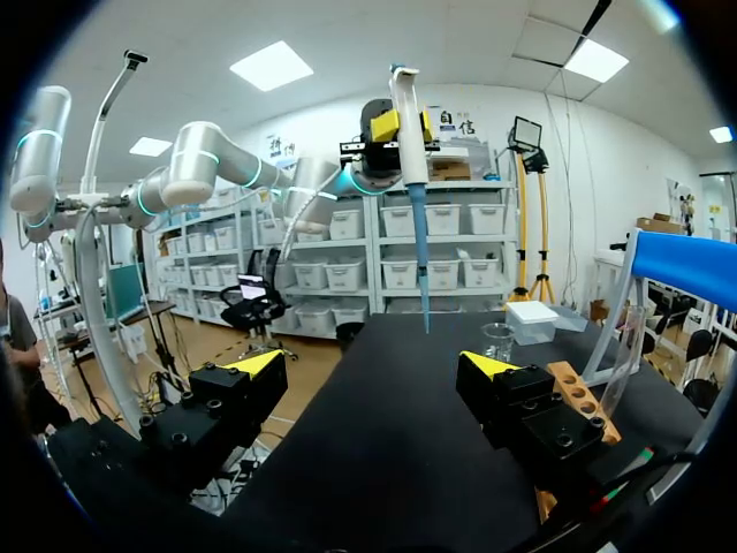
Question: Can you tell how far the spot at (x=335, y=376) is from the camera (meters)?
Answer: 0.433

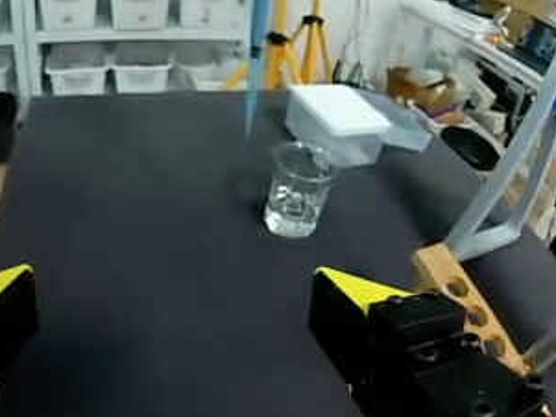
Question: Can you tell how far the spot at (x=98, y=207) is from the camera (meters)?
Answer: 0.382

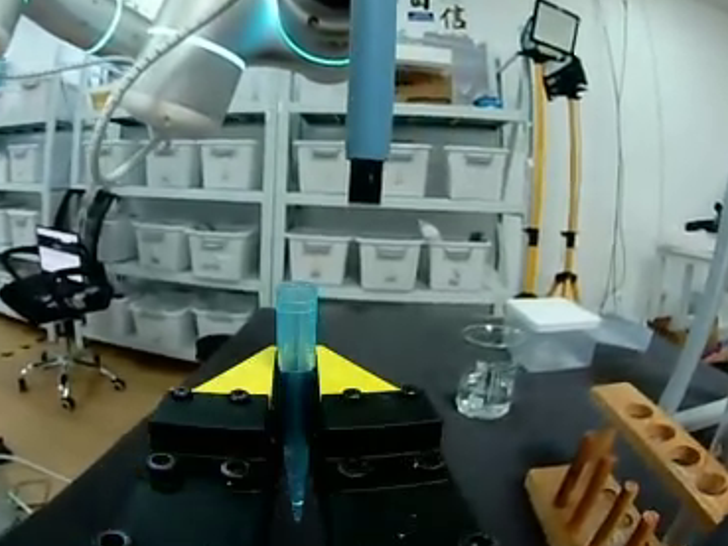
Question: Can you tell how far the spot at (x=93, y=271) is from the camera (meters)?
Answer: 1.505

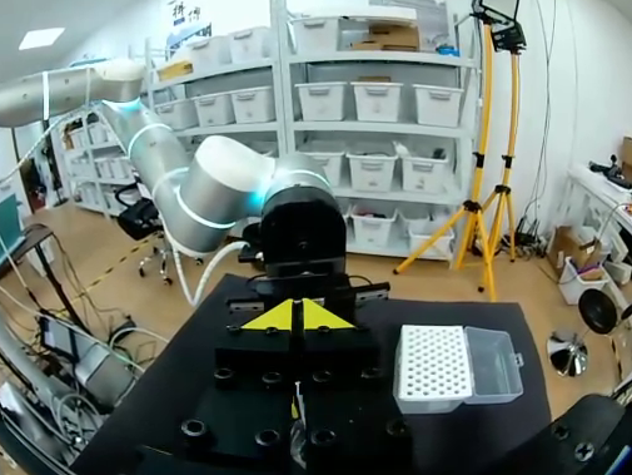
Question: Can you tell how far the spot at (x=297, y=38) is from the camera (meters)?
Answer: 1.199

